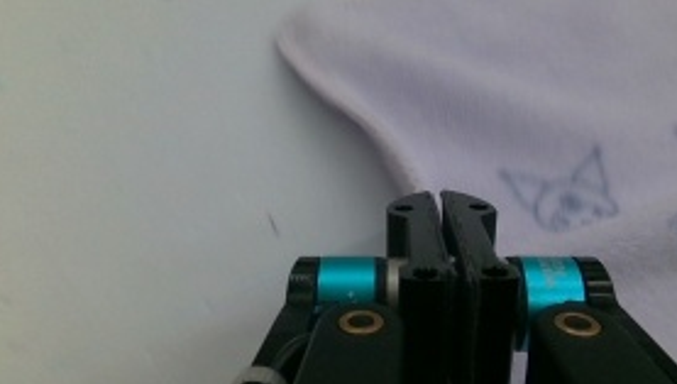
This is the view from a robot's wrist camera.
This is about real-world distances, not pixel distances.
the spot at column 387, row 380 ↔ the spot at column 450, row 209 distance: 4.5 centimetres.
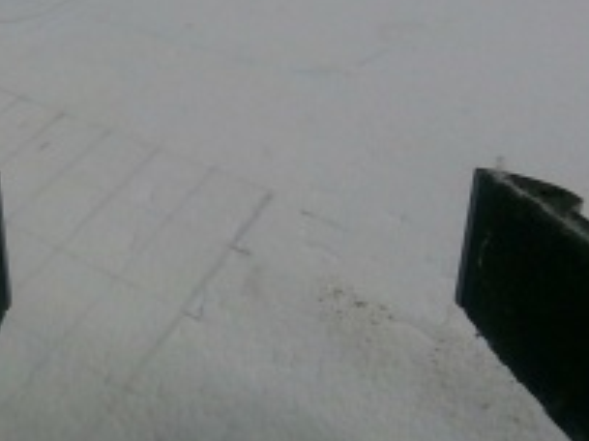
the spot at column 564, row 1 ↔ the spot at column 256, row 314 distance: 20.4 centimetres.
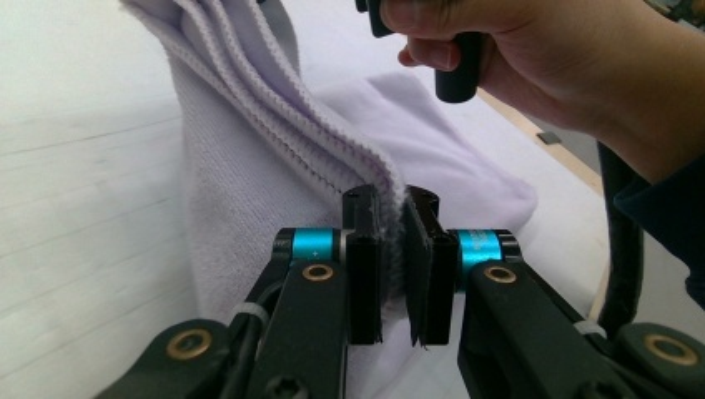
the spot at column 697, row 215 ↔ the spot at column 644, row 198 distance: 2.0 centimetres.
